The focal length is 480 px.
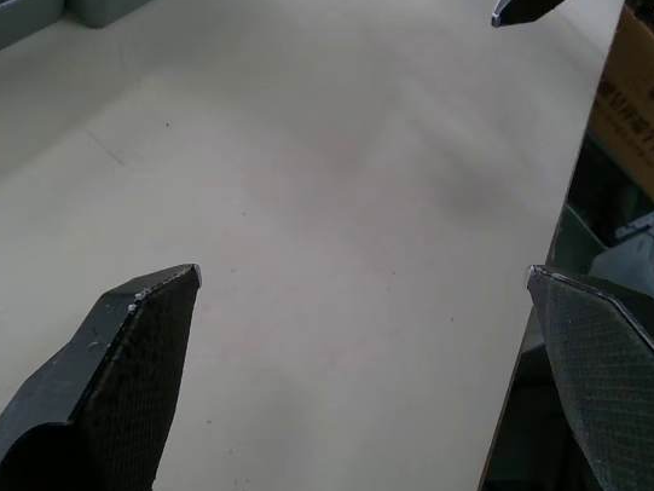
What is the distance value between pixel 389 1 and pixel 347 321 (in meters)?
0.192

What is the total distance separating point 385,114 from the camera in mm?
215

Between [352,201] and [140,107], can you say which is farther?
[352,201]

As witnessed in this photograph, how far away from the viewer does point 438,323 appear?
0.561 ft

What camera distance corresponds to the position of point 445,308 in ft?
0.578

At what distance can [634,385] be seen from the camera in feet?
0.222

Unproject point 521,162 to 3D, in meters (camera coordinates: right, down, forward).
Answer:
(0.102, -0.043, 0.250)

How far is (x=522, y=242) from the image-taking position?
22.0 cm

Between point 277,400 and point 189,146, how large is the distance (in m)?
0.085

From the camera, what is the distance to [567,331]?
85 millimetres

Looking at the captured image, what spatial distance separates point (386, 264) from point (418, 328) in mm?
25

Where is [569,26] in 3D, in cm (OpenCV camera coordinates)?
(18.3, -16.5, 35.7)

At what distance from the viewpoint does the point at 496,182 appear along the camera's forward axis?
232 mm

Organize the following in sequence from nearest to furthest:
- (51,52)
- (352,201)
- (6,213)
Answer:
(6,213) < (51,52) < (352,201)

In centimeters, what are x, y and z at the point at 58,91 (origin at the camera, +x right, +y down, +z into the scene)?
(-8.1, -4.6, 14.1)

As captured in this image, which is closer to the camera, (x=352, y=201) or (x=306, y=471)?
(x=306, y=471)

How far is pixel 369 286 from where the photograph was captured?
164 millimetres

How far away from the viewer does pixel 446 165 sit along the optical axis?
0.219 m

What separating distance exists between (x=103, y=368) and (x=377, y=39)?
22.0 centimetres

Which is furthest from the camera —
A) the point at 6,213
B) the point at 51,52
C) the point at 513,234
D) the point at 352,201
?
the point at 513,234

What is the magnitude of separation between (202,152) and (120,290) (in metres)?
0.090

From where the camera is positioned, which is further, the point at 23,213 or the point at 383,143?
the point at 383,143

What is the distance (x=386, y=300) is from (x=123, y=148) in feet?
0.321
